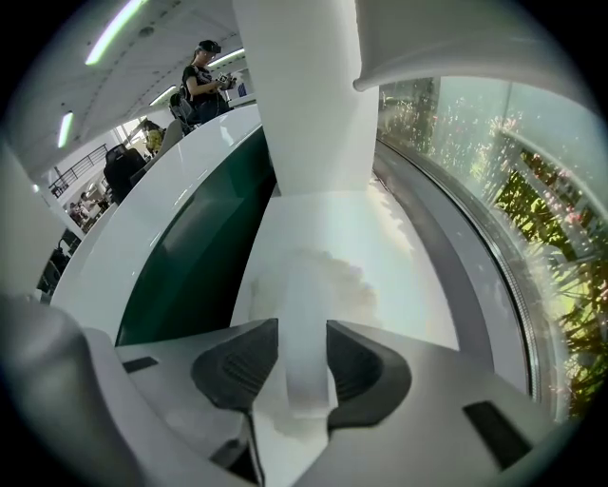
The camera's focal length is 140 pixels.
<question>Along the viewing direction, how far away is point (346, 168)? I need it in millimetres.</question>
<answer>252 mm</answer>
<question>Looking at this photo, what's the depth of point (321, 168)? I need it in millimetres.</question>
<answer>255 mm</answer>
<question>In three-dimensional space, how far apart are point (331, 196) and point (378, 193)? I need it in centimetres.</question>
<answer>10.3 cm</answer>
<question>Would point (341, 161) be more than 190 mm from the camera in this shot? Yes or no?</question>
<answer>Yes</answer>
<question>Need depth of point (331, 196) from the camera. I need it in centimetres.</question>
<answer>28.2 cm</answer>
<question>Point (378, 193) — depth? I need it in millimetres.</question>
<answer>272 mm</answer>
